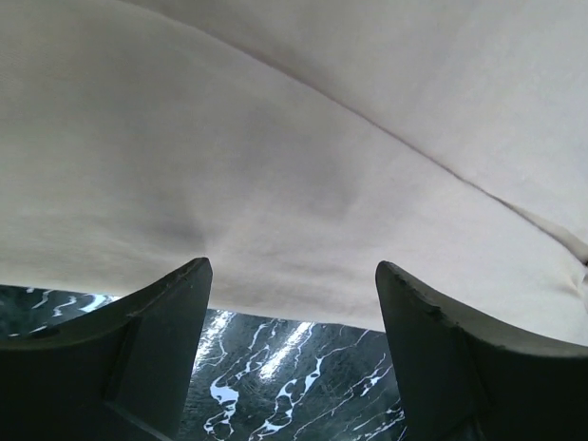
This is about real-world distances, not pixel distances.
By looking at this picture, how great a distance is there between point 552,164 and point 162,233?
0.204 meters

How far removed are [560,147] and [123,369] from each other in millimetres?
223

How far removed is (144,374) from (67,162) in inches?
2.98

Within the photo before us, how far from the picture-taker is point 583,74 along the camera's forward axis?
6.67 inches

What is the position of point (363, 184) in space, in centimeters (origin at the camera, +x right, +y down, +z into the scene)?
(3.1, -1.6, 16.6)

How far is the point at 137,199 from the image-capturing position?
0.136 meters

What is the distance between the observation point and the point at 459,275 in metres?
0.238

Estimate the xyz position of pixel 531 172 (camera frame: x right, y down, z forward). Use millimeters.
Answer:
(129, -26, 198)

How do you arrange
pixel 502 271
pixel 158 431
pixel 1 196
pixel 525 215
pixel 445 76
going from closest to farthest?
pixel 158 431, pixel 1 196, pixel 445 76, pixel 525 215, pixel 502 271

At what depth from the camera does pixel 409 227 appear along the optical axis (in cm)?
19.3

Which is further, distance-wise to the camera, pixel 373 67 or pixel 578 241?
pixel 578 241

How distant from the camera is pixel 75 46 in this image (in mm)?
103

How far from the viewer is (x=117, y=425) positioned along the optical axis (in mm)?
75

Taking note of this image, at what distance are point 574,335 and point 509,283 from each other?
15.6cm

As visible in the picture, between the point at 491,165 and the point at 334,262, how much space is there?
0.305 ft

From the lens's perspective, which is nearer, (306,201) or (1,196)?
(1,196)

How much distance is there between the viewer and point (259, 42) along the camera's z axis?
0.385 feet

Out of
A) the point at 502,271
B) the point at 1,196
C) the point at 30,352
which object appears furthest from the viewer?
the point at 502,271

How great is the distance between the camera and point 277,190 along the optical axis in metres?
0.153

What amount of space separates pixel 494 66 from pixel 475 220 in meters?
0.088

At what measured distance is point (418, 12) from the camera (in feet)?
0.420

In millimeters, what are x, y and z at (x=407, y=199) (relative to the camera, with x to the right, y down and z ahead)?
(55, -10, 180)
